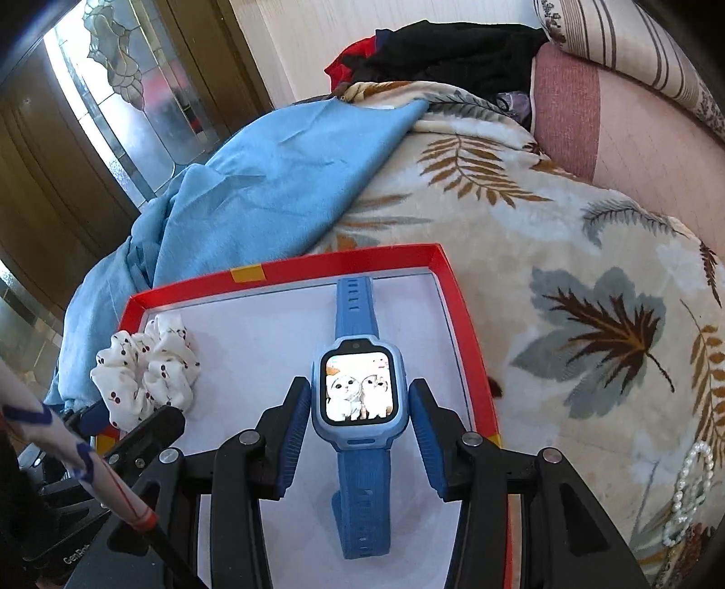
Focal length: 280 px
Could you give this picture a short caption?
Gripper poised around a blue smartwatch
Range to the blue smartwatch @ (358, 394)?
11.0 cm
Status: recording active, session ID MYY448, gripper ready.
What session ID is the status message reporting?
MYY448
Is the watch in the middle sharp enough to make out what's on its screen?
Yes, it's clear enough to see two white cartoon animals on the lit screen.
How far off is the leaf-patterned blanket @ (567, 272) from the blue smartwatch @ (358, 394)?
19.1 cm
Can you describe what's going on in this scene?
Black gripper jaws are positioned on either side of a blue smartwatch lying on a white surface with a red border. A white spotted scrunchie sits near the corner, and a blue cloth is draped behind. The surroundings include a leaf-patterned fabric, a pink padded surface and a decorative glass panel.
